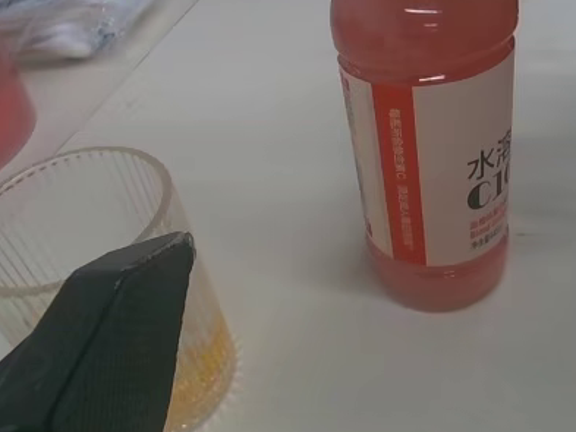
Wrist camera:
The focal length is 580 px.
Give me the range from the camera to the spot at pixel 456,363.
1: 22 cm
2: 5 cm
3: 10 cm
1
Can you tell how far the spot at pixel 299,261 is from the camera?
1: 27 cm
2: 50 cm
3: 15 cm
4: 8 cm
1
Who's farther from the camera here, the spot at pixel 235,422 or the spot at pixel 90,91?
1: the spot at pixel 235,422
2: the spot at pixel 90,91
2
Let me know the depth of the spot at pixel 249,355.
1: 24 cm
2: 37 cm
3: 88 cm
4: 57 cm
1
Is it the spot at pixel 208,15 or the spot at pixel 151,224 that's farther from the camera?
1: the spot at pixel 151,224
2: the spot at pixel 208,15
2
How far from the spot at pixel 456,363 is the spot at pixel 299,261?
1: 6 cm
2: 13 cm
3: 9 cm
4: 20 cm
3
